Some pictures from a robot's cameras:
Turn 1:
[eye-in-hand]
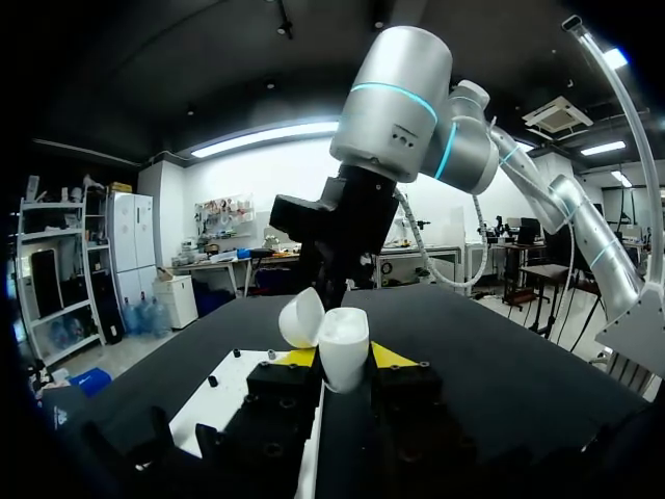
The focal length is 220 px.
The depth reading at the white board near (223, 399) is 18.4 cm.
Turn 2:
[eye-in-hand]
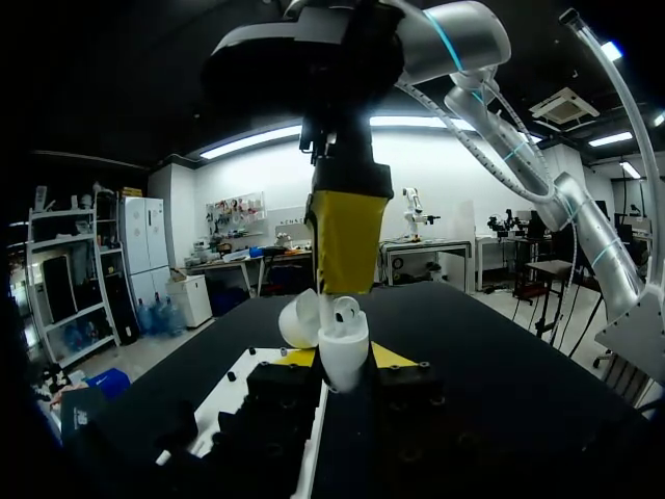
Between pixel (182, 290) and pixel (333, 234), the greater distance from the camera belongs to pixel (182, 290).
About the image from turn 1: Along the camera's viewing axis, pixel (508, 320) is 33.6 cm out.
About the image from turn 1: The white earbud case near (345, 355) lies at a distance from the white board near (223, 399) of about 19.5 cm.
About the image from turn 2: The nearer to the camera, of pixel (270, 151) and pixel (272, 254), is pixel (272, 254).
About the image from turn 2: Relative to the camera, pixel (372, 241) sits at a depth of 7.7 cm.
